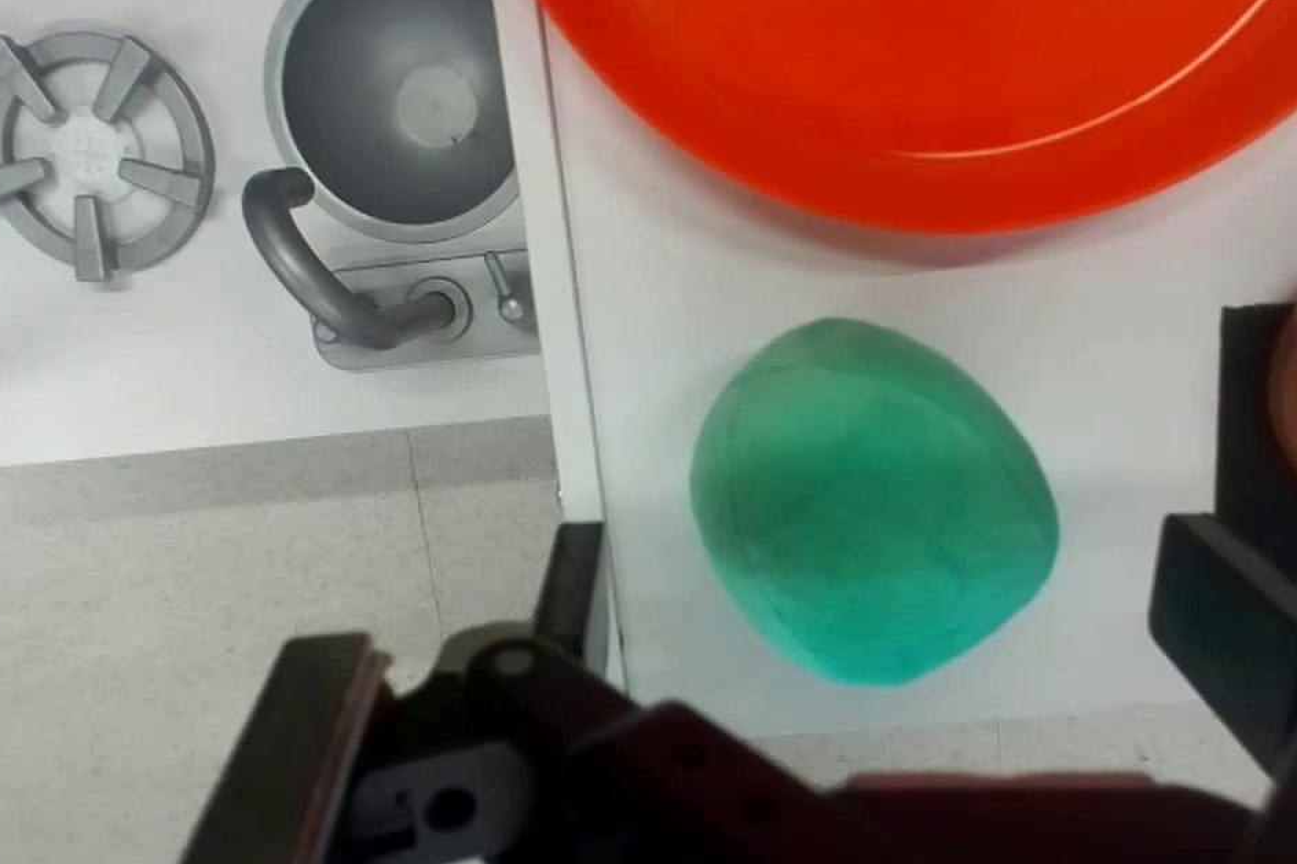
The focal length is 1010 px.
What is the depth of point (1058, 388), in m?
0.212
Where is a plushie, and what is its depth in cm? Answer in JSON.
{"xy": [875, 501], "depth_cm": 16.4}
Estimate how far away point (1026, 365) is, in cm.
21.1
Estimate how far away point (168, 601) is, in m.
1.105
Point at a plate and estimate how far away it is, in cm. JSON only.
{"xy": [979, 88], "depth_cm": 19.6}
